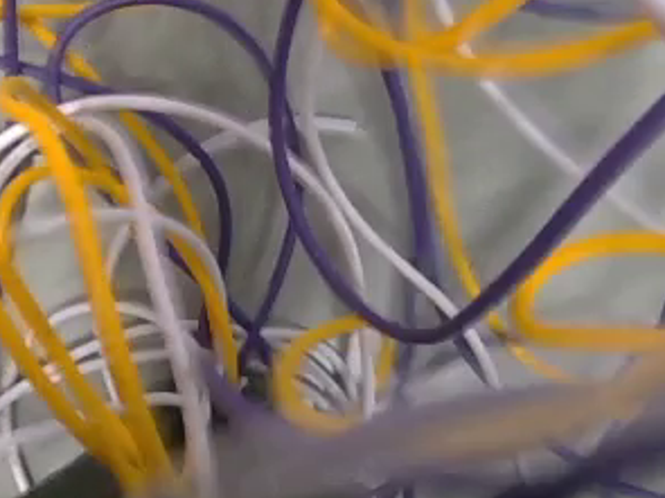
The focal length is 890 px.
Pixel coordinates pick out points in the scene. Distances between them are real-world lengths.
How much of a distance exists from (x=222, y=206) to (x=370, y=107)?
2.9 cm

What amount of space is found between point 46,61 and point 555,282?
0.302 feet

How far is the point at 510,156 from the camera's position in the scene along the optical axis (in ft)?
0.492

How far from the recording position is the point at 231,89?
141mm

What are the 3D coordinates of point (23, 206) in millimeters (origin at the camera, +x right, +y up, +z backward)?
(-51, 7, -142)

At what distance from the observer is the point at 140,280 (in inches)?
5.68

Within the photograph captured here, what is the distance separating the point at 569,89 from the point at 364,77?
34 millimetres

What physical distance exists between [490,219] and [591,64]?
29 millimetres

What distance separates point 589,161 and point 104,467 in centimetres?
9.5

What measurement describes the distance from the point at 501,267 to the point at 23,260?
81mm

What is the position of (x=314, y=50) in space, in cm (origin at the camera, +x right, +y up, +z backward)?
(-0.3, 3.1, -14.1)

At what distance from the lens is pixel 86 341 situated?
145 millimetres

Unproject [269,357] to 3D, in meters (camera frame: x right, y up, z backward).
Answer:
(-0.011, -0.019, -0.150)

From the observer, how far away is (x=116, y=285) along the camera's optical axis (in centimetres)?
14.3

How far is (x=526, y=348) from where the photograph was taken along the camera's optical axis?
0.519ft

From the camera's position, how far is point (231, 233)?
0.144 m

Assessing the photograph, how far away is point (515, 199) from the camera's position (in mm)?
152

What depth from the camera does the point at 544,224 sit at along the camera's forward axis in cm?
15.3
